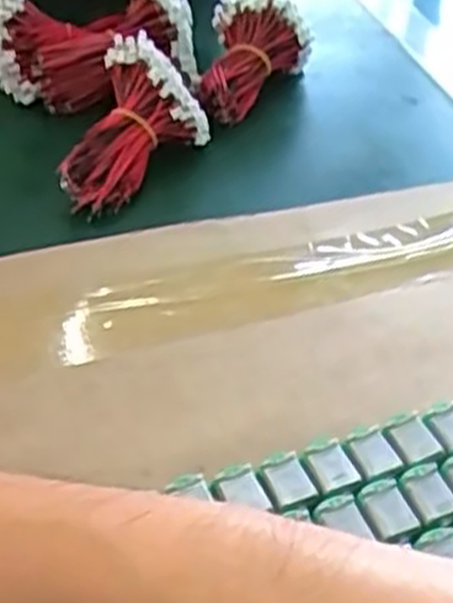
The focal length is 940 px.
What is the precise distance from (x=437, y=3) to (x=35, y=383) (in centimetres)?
136.2

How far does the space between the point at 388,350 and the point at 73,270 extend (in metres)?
0.166

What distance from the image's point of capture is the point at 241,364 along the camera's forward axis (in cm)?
44.2

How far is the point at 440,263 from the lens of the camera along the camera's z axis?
50.1cm

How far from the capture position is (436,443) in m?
0.389

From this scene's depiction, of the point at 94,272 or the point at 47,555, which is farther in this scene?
the point at 94,272

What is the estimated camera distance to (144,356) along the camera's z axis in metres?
0.450

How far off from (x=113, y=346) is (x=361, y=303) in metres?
0.126

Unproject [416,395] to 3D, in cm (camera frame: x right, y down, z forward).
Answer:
(8.8, 4.4, 43.0)

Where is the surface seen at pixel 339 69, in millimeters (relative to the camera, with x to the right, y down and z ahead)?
(80, -164, 666)

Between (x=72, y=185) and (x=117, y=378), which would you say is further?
(x=72, y=185)

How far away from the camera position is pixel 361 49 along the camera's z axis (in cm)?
68.2

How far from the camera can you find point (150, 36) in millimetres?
576

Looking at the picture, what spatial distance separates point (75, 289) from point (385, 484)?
0.192 metres

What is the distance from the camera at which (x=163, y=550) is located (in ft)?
0.787

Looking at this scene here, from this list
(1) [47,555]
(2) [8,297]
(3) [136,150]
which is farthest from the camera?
(3) [136,150]

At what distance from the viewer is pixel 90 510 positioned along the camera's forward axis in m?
0.255

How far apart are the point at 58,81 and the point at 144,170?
0.094m

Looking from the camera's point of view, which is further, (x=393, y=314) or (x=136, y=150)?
(x=136, y=150)

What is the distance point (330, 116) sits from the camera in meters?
0.641

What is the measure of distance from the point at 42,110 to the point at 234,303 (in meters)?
0.213

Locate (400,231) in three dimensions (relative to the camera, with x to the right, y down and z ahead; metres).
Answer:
(0.097, -0.039, 0.520)

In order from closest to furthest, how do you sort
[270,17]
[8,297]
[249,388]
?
[249,388]
[8,297]
[270,17]
